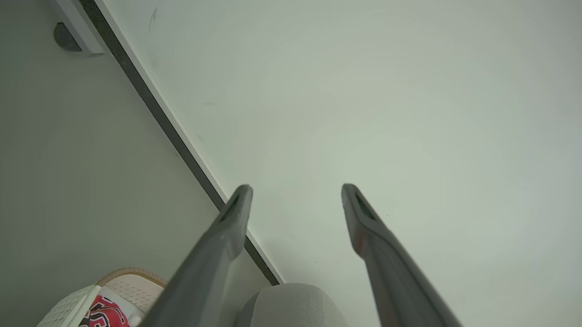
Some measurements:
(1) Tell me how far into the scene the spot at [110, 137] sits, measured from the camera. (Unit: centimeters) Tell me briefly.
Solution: The camera depth at the spot at [110, 137] is 55.2 cm.
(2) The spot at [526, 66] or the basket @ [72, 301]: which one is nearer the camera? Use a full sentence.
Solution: The spot at [526, 66] and the basket @ [72, 301] differ in depth, and the closer of them is the basket @ [72, 301].
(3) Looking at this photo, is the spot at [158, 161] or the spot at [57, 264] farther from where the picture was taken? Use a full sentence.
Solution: Of the spot at [158, 161] and the spot at [57, 264], the more remote from the camera is the spot at [158, 161].
